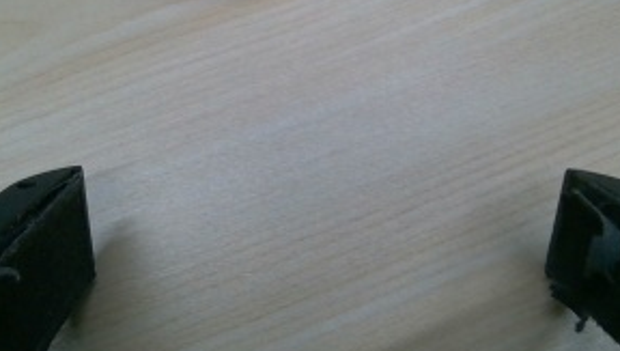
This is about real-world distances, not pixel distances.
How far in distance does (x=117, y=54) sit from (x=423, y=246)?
9.2cm

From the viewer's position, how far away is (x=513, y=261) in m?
0.11

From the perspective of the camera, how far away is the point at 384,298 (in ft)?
0.34

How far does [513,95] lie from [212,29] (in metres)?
0.08

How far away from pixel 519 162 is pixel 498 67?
0.03 meters

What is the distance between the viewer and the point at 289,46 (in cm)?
12.6

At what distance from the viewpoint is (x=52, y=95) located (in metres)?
0.12

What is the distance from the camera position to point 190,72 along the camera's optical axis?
0.399 feet

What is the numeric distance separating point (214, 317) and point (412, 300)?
0.04 metres

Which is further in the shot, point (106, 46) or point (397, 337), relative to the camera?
point (106, 46)

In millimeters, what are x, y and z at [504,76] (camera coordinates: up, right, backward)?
(26, 51, -126)

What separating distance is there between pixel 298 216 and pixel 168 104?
4.4 centimetres

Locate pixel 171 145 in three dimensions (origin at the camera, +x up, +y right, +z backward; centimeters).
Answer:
(0.8, -3.5, -11.4)

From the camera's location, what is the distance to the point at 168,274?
10.2 centimetres

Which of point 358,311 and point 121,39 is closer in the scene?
point 358,311

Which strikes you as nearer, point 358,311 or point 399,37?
point 358,311

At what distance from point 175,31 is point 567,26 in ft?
0.36

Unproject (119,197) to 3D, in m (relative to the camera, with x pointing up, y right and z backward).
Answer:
(-0.005, -0.046, -0.109)

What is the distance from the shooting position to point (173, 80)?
0.394 feet

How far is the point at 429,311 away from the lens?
10.3cm

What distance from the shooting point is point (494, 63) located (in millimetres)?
127
